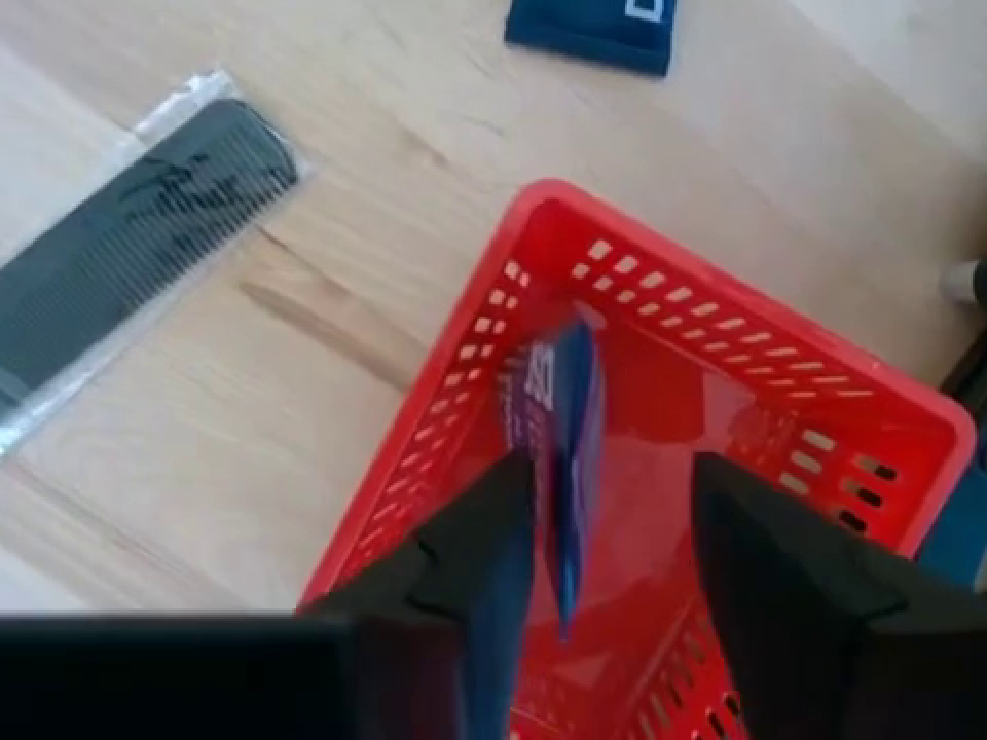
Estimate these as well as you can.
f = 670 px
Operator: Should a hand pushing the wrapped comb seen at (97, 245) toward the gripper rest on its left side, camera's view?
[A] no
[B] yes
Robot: B
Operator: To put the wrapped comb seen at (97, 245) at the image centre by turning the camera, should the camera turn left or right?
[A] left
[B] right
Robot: A
